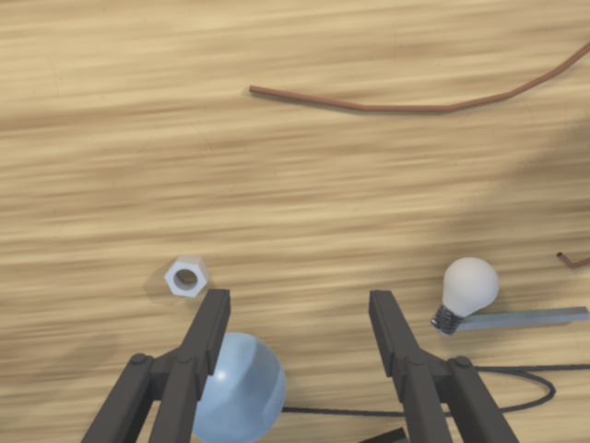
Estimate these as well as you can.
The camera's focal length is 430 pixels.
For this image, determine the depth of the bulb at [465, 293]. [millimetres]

Looks like 213 mm.

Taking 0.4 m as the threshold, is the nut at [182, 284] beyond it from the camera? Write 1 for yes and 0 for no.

0

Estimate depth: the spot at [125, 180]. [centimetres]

About 21.6 cm from the camera.

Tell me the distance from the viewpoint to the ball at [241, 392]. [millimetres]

It's about 199 mm away.

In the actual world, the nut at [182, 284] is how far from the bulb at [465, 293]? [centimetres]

Approximately 14.7 cm.

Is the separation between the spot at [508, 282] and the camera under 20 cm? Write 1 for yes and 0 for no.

0

